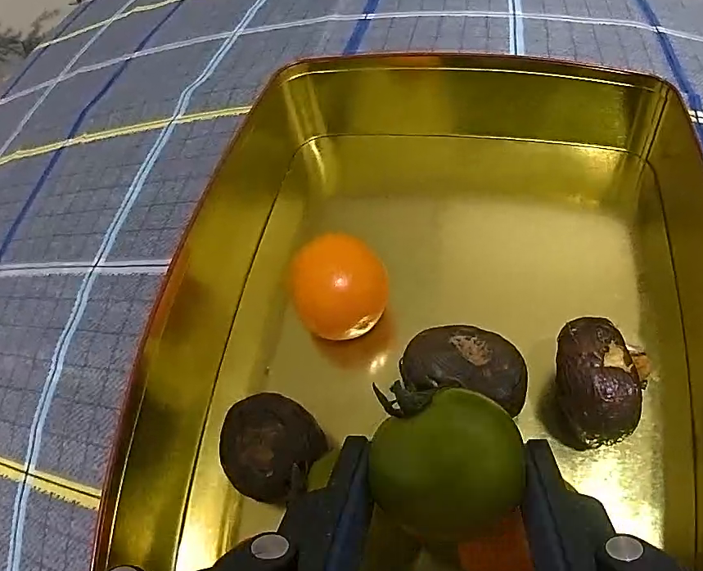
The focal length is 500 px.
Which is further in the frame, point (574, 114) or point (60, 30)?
point (60, 30)

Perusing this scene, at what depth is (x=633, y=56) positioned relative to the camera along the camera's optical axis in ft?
0.84

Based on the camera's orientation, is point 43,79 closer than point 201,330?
No

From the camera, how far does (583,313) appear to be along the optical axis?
17.2 centimetres

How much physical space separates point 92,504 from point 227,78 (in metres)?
0.26

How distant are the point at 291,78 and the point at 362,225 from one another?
7.6 cm

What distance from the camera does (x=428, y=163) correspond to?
0.23m

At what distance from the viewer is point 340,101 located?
0.737ft

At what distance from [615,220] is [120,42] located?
0.45 meters

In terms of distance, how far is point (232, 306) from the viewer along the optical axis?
0.642 ft

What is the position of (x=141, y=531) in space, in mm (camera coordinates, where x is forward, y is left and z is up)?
(133, 68, -73)

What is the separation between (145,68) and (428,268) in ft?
1.00

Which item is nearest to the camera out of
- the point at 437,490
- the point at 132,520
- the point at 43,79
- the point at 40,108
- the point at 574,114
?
the point at 437,490

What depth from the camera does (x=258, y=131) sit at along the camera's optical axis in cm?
20.2

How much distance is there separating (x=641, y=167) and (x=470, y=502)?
0.18 metres

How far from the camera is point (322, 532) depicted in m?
0.08

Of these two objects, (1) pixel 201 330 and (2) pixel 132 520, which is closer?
(2) pixel 132 520

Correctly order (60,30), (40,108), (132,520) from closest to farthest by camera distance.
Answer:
(132,520)
(40,108)
(60,30)

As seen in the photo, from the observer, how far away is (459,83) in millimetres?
203

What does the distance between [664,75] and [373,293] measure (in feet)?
0.76

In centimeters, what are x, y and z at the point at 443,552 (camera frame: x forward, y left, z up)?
(13.8, -2.6, -8.3)

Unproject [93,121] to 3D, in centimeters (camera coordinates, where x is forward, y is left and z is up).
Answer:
(32.7, 19.6, 12.2)

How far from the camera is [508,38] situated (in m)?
0.28
